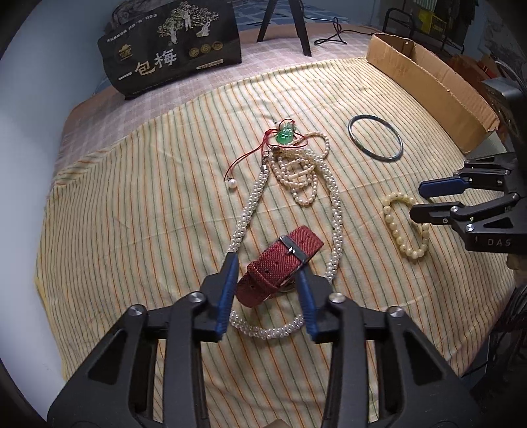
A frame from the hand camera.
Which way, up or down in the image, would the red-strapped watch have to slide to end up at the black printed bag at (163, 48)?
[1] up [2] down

1

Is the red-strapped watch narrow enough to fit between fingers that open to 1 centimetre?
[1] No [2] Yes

1

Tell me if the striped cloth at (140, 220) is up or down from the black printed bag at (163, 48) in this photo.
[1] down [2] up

1

